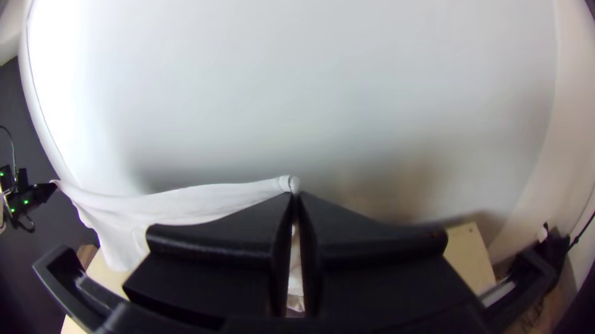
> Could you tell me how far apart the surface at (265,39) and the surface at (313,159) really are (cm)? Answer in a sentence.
distance from the surface at (265,39) to the surface at (313,159) is roughly 20.2 centimetres
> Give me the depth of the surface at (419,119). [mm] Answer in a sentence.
The surface at (419,119) lies at roughly 289 millimetres from the camera.
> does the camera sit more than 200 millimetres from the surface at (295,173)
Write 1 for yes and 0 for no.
1
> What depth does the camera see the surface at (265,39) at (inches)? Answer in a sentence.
The camera sees the surface at (265,39) at a depth of 10.1 inches.
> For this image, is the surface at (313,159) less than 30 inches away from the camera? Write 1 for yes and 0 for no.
1
